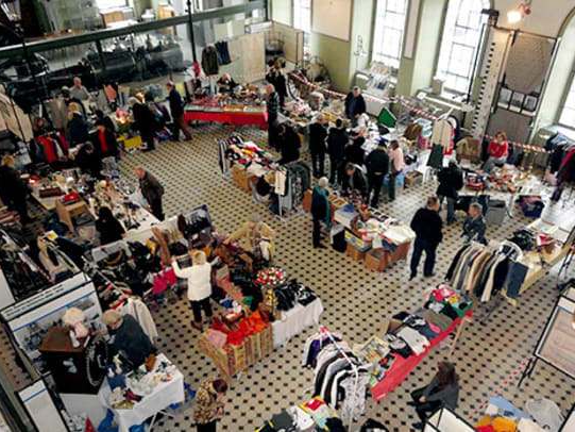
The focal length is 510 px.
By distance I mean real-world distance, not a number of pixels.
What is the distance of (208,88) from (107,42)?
326 centimetres

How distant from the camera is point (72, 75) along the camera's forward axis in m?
14.9

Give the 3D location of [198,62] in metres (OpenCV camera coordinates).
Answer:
(-2.92, -5.03, 16.63)

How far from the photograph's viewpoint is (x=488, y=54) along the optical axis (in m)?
13.0

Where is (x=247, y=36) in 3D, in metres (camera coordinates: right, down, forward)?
(-1.36, -6.01, 17.04)

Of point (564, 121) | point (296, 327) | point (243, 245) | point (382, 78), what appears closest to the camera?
point (296, 327)

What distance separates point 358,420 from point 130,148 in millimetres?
9913

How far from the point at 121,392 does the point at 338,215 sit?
5.15 m

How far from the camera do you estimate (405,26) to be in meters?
14.5

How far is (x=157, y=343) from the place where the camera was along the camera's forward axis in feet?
27.5

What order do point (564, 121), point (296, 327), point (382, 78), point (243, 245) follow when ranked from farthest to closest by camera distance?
point (382, 78)
point (564, 121)
point (243, 245)
point (296, 327)

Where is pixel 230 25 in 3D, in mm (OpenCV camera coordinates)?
(-1915, -6366, 16949)

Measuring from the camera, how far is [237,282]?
331 inches

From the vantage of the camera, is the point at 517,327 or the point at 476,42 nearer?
the point at 517,327

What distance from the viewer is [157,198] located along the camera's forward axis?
33.2 ft

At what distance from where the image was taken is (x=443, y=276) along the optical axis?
965 centimetres

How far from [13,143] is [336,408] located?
11.9 m

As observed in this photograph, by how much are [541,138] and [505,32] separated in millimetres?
2783

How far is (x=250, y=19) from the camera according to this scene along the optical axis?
17763 millimetres

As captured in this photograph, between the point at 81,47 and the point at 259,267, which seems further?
the point at 81,47

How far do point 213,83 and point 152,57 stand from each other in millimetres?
2081

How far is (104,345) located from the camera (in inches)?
267

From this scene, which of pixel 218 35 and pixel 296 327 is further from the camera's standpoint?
pixel 218 35
